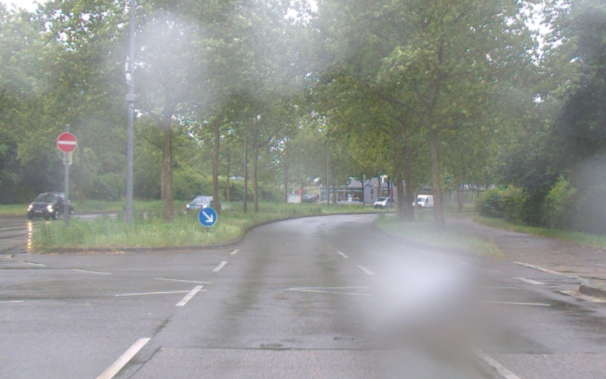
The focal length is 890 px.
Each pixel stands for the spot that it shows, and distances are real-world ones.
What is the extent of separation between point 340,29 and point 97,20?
34.0 ft

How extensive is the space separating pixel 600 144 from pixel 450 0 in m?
9.97

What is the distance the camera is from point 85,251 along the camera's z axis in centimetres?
2483

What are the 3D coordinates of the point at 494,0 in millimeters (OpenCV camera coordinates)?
(8031, -7540, 37038)

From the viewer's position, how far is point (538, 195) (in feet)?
195

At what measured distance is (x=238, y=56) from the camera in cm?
3892

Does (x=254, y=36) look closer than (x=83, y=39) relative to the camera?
No

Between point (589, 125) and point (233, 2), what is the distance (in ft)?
51.1

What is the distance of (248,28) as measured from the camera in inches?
1314

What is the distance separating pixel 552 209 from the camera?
177 feet

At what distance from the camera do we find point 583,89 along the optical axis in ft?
121

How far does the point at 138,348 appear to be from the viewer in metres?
8.73

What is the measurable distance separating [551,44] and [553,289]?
88.5ft

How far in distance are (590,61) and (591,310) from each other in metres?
26.4

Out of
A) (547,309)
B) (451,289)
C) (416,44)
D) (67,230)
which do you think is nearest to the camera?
(547,309)

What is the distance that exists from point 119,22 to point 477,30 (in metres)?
14.3

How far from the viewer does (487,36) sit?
36315 mm

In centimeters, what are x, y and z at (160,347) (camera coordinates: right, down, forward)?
(-143, 152, 906)

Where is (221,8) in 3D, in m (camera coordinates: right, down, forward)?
(-3.08, -6.51, 33.72)

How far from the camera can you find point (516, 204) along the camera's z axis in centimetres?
6660

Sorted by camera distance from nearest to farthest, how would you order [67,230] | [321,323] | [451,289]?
1. [321,323]
2. [451,289]
3. [67,230]

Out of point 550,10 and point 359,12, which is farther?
point 550,10

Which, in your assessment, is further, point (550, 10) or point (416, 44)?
point (550, 10)
